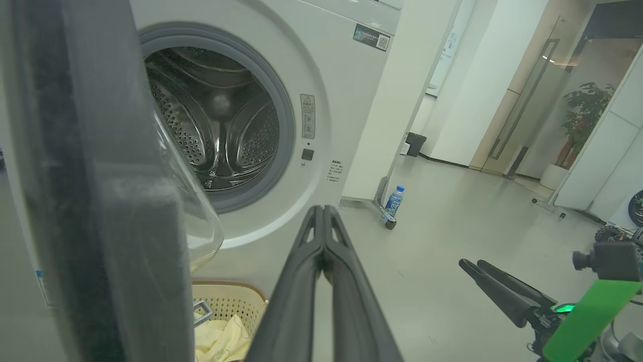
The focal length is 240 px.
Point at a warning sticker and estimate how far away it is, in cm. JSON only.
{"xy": [307, 116], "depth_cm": 45.1}
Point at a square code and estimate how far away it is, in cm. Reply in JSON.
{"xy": [383, 42], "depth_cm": 40.9}
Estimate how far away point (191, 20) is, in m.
0.339
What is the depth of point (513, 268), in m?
1.289
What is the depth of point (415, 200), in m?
1.829
